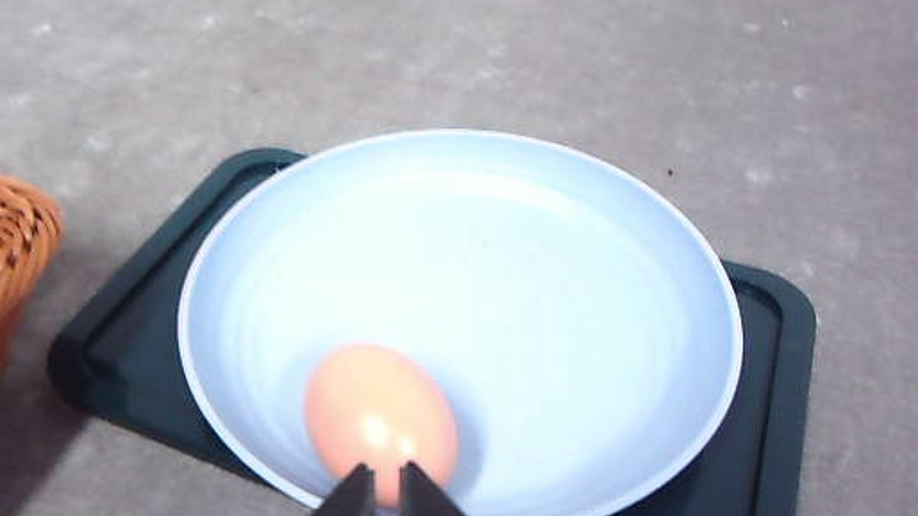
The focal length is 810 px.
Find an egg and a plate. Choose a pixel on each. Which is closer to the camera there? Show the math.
Egg: at (377, 411), depth ~ 24.0 cm
Plate: at (559, 299), depth ~ 31.8 cm
Comparison: 24.0 < 31.8
Closer to the camera: egg
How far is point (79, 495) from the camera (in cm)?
27.3
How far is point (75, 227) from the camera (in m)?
0.370
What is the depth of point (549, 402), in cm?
28.7
